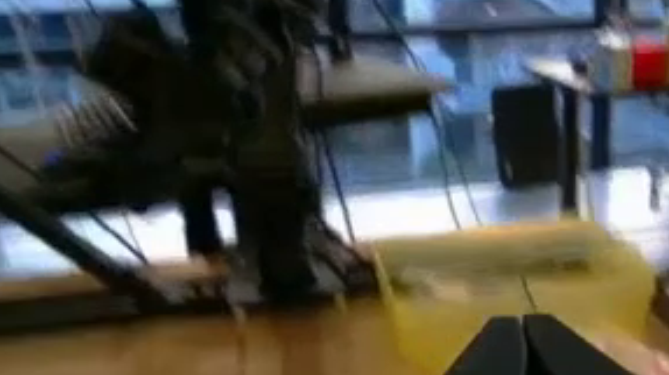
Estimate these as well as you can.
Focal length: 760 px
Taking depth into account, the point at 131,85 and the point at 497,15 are 3.3 m apart.
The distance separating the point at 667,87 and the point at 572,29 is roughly 1.4 m.
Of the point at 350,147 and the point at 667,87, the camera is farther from the point at 350,147.
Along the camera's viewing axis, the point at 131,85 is 0.6 m out.
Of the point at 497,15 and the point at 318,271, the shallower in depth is the point at 318,271.
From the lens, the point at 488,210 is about 3.5 m away.
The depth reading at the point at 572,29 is 3.7 m.
